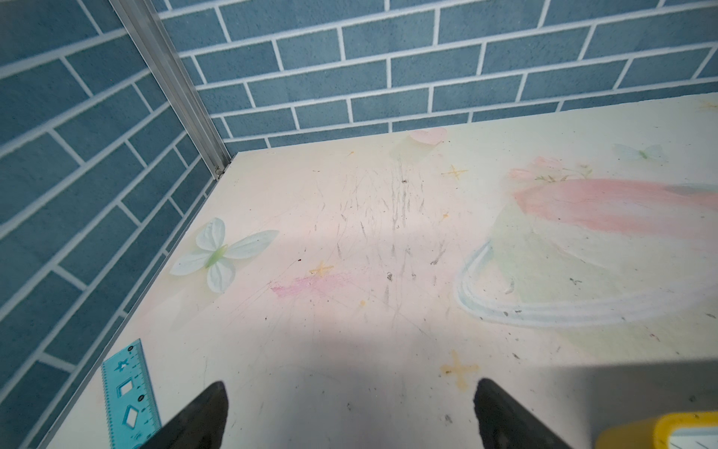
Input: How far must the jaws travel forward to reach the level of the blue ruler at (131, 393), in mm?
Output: 59 mm
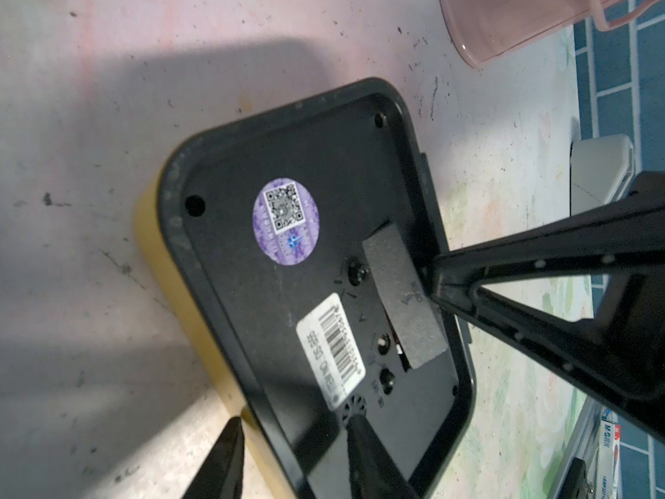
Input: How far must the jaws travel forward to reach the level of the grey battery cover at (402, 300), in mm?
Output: 38 mm
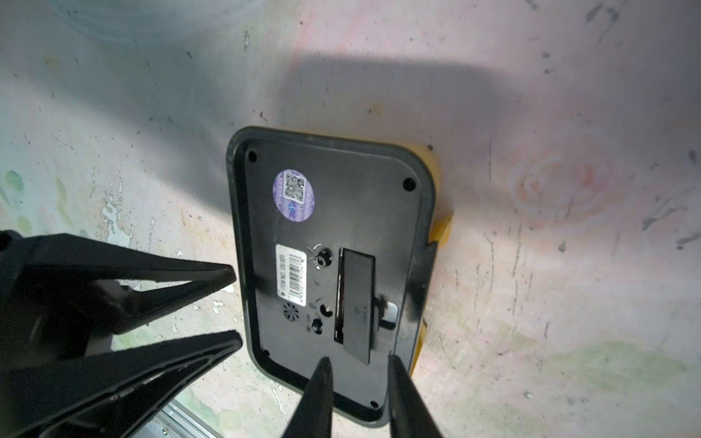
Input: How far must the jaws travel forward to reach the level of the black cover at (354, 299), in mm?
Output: 34 mm
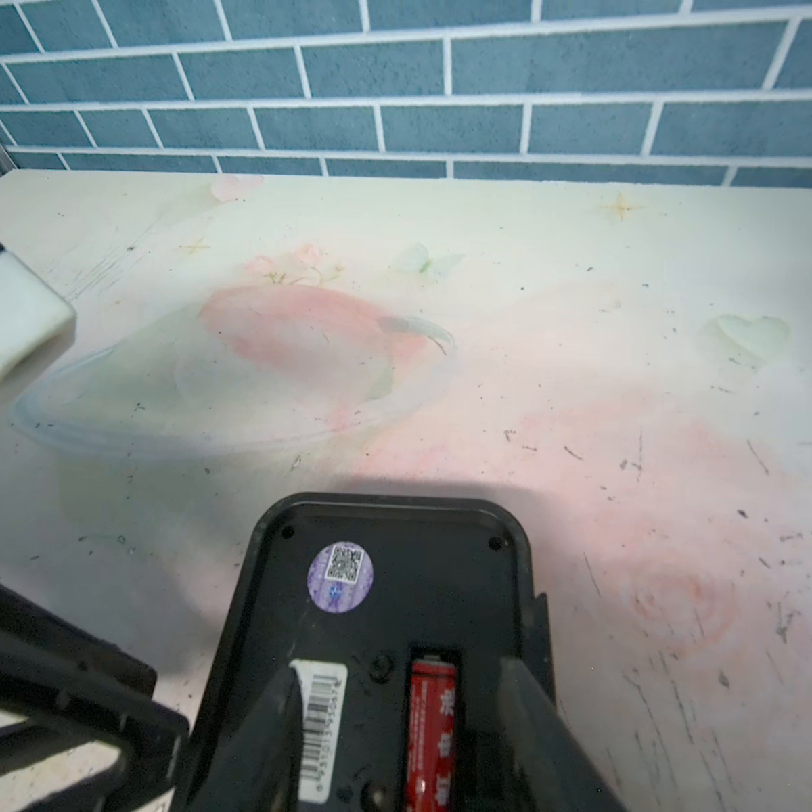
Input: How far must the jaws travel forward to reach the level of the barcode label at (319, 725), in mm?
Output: 18 mm
